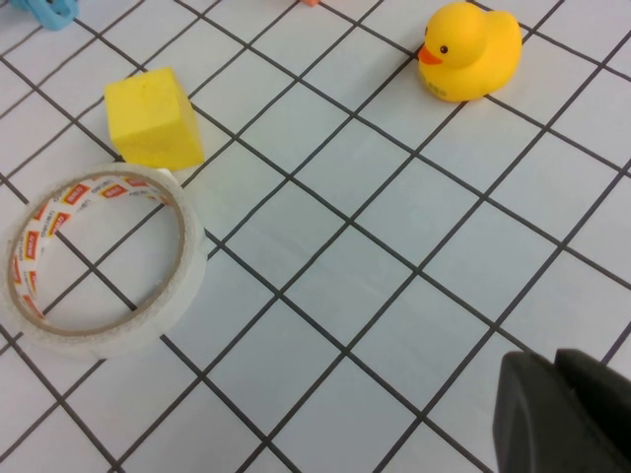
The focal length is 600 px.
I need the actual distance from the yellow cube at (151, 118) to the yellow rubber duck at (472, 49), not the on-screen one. 14.8cm
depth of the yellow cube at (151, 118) 27.3cm
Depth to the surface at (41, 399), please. 25.6cm
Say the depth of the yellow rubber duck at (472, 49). 27.0cm
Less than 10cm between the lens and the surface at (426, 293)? no
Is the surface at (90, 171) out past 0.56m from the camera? no
